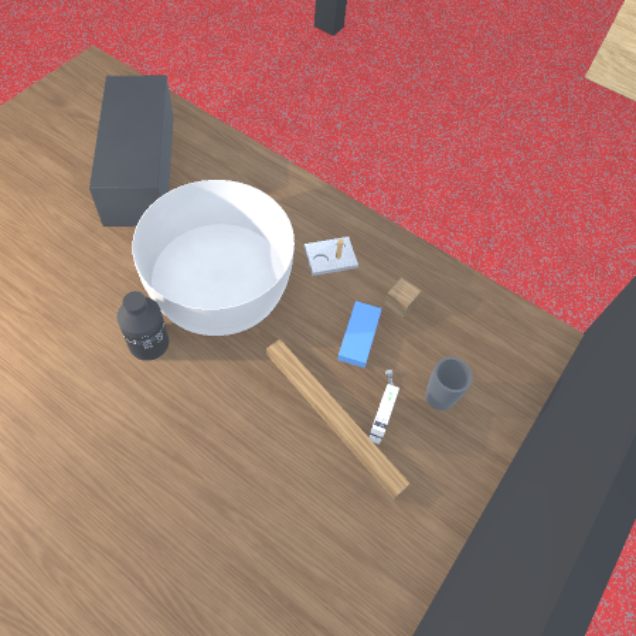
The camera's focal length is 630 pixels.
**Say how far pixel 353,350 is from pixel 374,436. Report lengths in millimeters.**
133 mm

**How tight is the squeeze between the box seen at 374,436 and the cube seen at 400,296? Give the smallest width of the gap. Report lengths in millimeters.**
137 mm

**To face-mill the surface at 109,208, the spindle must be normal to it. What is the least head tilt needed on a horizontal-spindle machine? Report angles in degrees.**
0°

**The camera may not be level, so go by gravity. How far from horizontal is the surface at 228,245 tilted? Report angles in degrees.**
0°

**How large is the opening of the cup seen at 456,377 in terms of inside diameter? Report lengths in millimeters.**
45 mm

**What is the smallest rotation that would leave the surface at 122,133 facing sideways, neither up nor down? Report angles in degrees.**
90°

